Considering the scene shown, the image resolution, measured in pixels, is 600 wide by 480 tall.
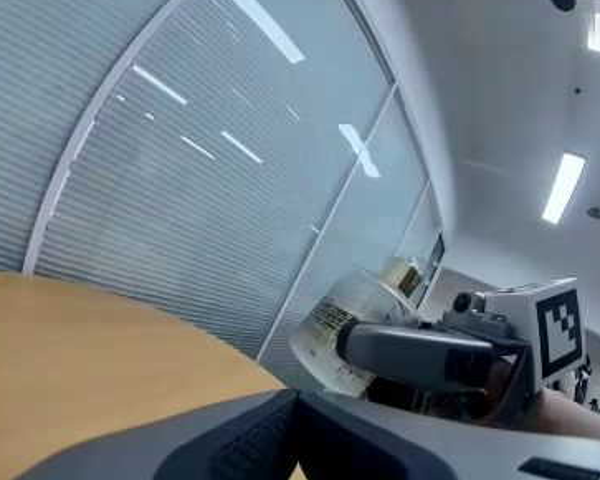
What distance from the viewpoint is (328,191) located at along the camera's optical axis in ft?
4.337

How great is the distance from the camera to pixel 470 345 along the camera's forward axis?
0.385 ft

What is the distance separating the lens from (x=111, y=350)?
1.428 feet

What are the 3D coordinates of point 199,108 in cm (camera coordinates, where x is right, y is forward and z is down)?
(-33.2, 76.6, -44.5)

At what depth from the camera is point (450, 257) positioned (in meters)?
3.793

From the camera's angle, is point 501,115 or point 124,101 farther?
point 501,115

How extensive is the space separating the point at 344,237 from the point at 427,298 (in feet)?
10.126

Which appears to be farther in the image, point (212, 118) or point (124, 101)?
point (212, 118)

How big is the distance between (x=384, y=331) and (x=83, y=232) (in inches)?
33.68

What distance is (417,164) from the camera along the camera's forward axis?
2.030 m

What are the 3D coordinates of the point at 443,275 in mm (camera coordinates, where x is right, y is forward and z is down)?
(2473, 3913, 568)

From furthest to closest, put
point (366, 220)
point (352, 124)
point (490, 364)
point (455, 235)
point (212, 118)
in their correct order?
point (455, 235) > point (366, 220) > point (352, 124) > point (212, 118) > point (490, 364)

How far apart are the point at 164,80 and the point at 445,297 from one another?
453.5cm

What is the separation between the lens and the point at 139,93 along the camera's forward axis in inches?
24.60

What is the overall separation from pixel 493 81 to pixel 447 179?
1.166 metres

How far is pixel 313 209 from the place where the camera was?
50.70 inches

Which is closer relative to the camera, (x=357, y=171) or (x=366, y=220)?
(x=357, y=171)

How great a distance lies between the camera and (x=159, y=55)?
622mm

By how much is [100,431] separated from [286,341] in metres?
1.280

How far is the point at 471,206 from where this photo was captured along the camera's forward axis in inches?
142.87

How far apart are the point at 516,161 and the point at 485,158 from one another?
40.6 centimetres

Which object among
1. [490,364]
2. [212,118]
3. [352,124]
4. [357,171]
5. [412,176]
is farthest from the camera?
[412,176]

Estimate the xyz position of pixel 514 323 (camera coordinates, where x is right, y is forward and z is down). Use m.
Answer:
(0.150, 0.136, 0.054)
